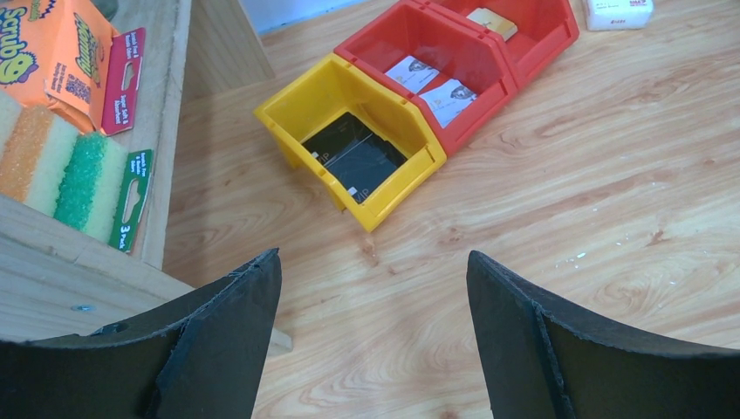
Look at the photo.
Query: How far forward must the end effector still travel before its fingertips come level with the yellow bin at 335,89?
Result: 32.9 centimeters or so.
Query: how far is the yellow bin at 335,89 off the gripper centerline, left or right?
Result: 5.0 centimeters to the left, roughly.
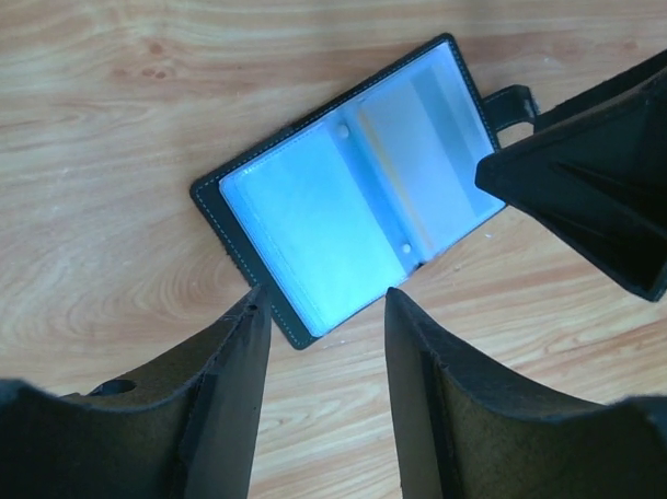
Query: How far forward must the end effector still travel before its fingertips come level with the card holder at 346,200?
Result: 8.7 centimeters or so.
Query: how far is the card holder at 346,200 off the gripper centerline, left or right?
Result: 0.9 centimeters to the right, roughly.
